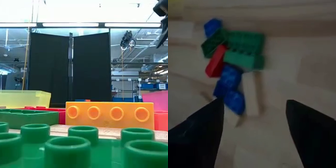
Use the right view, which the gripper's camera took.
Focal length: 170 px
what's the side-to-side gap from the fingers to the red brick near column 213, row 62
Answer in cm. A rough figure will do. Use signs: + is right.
-6
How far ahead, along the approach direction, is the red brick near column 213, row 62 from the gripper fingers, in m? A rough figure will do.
0.21
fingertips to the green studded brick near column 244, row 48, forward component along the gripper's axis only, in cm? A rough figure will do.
19
